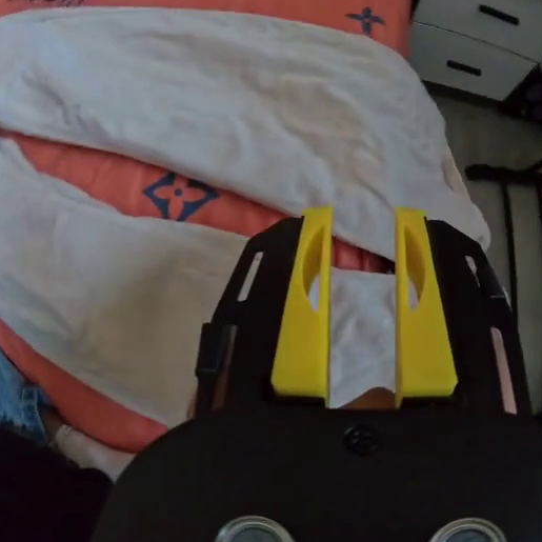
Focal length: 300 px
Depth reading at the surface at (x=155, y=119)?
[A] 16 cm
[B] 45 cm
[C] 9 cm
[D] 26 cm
D
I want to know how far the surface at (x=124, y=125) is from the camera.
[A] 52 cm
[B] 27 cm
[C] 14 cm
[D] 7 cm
B
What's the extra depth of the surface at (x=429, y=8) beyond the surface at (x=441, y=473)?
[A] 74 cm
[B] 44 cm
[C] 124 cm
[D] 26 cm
B
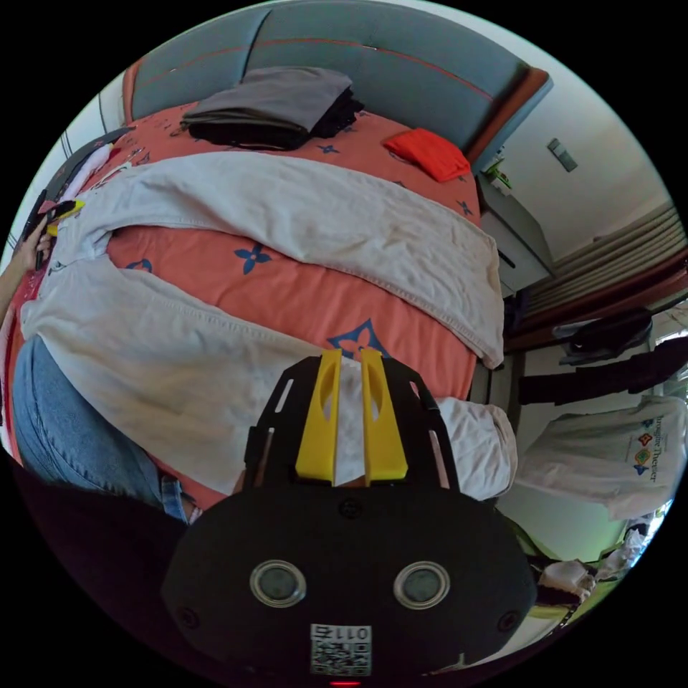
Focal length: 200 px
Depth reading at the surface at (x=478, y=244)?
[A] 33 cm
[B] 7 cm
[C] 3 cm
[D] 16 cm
A
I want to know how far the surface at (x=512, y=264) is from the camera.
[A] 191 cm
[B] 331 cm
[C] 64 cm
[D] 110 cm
C
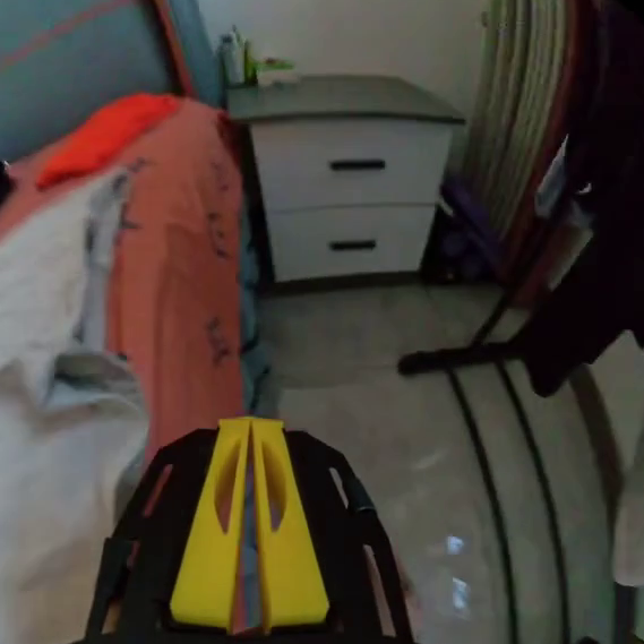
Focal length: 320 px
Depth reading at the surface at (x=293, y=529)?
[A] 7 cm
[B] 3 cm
A
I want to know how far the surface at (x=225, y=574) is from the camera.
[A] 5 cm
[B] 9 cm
A
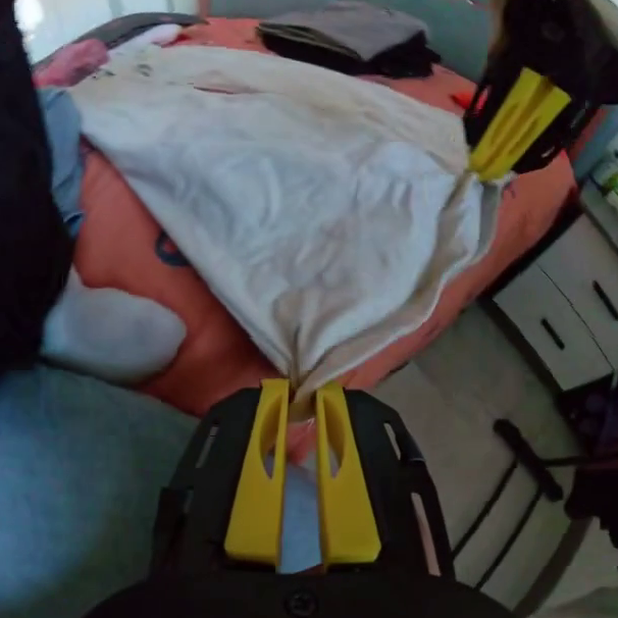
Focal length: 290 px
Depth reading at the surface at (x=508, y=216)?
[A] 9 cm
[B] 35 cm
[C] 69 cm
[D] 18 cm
B
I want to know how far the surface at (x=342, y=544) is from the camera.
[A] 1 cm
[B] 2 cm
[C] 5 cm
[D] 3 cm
C
